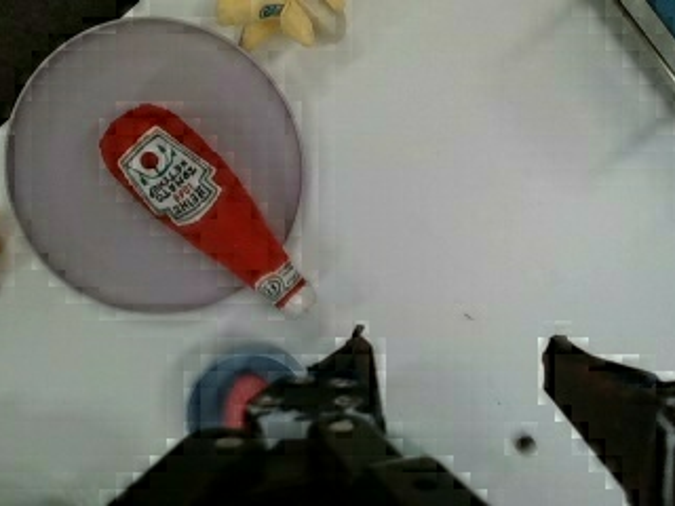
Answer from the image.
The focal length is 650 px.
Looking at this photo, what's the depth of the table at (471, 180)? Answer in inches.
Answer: 21.2 inches
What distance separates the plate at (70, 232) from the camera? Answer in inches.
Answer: 19.9 inches
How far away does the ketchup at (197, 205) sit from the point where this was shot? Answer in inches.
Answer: 19.2 inches
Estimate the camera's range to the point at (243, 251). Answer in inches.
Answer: 19.5 inches
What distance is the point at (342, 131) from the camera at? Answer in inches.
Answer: 21.2 inches
